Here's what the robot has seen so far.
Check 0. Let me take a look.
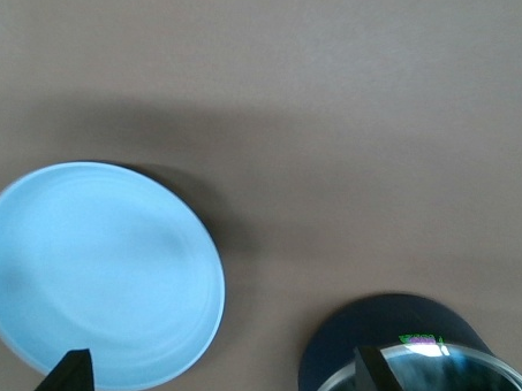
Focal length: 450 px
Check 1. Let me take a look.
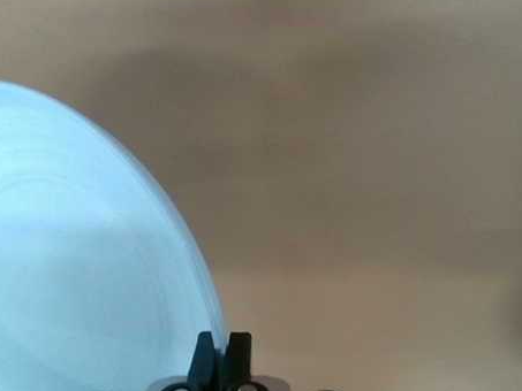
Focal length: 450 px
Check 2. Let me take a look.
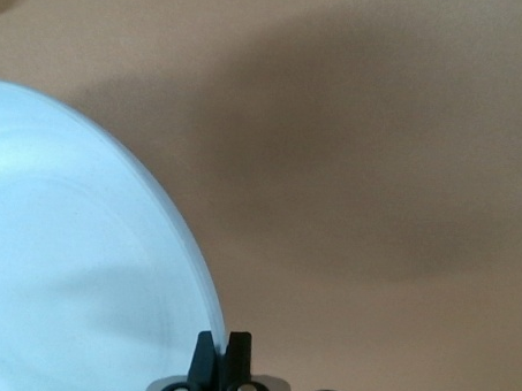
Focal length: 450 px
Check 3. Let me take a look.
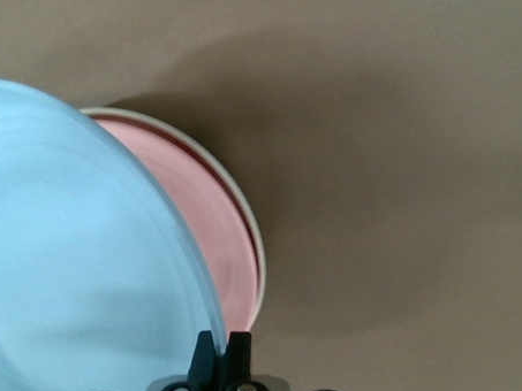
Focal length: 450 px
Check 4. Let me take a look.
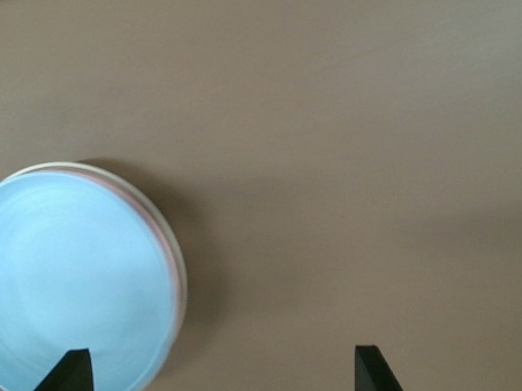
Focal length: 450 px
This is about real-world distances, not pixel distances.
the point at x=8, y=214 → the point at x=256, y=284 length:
8 inches.
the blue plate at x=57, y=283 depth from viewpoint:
14 inches.
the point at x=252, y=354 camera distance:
15 inches.
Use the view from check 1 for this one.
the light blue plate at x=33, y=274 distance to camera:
8 inches.
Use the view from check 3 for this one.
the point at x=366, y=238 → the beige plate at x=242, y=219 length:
3 inches.
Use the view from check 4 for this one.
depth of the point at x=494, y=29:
13 inches.
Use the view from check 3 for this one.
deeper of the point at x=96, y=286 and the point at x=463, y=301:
The point at x=463, y=301.
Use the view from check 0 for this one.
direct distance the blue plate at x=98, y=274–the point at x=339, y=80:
10 inches.
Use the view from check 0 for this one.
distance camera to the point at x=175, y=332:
15 inches.
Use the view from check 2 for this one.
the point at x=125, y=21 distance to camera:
13 inches.
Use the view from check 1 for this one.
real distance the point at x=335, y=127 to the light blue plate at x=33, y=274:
10 inches.
